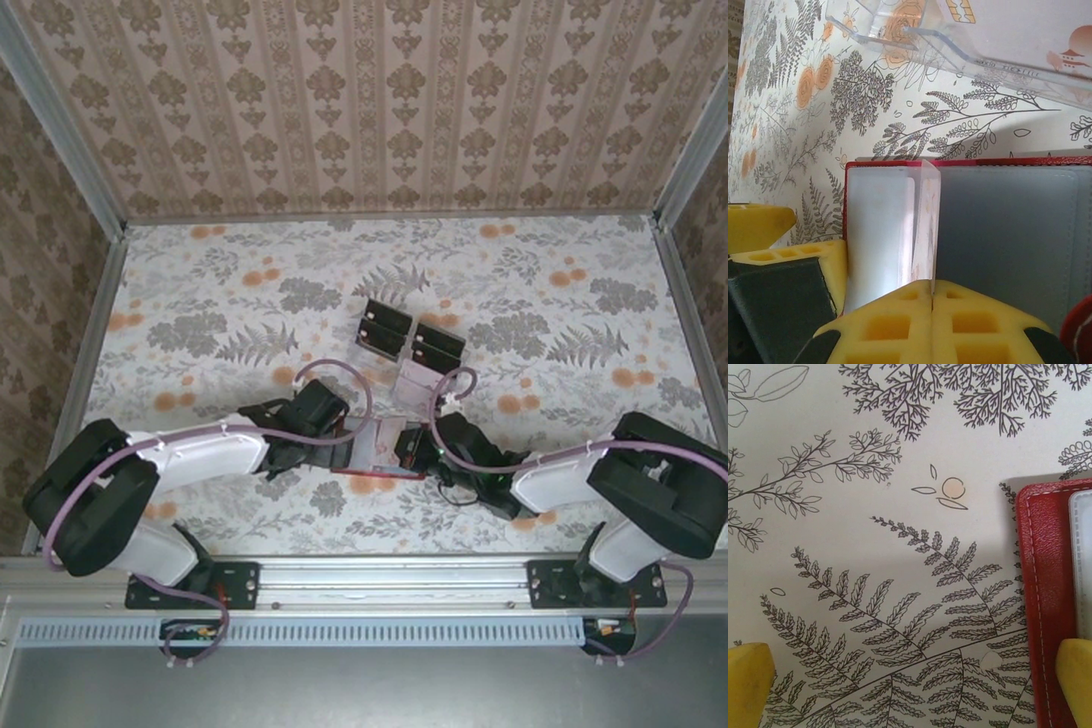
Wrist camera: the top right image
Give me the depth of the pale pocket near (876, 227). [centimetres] It's about 14.9 centimetres away.
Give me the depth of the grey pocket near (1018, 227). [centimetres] It's about 9.1 centimetres away.
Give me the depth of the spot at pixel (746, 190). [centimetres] It's about 41.5 centimetres away.
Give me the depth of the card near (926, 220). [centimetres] It's about 11.9 centimetres away.
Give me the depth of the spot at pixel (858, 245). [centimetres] It's about 16.0 centimetres away.
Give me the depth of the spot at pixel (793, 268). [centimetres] It's about 13.4 centimetres away.
